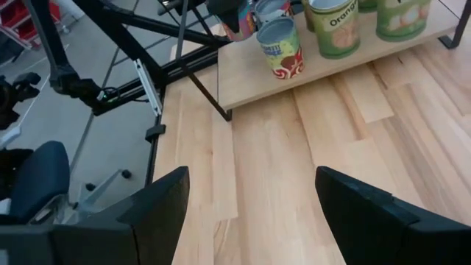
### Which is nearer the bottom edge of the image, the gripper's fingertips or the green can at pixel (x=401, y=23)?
The gripper's fingertips

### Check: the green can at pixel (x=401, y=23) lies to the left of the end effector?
No

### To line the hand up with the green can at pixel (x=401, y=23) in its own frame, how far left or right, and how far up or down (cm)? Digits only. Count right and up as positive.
23.8, 8.7

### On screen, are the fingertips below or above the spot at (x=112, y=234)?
Above

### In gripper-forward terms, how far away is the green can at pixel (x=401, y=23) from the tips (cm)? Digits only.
29.1

